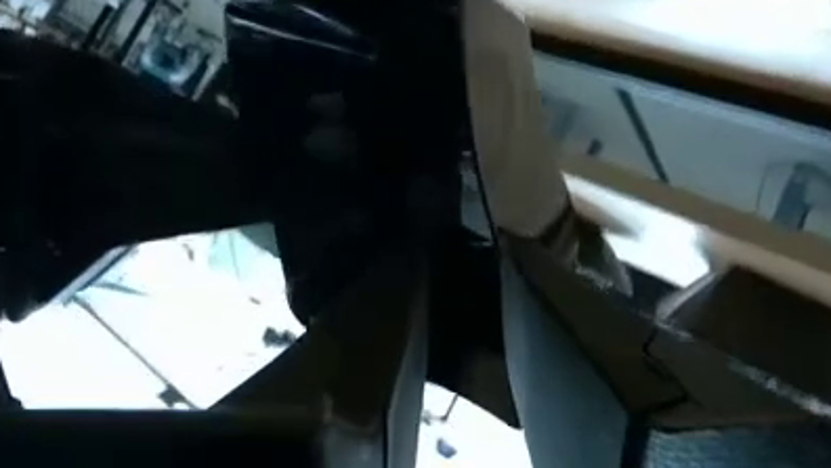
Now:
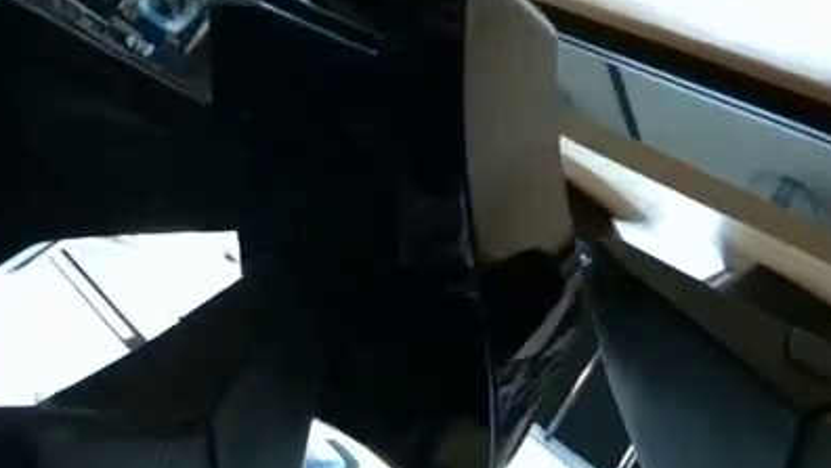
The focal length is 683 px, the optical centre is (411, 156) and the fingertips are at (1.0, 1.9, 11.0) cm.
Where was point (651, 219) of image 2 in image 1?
[636, 231]
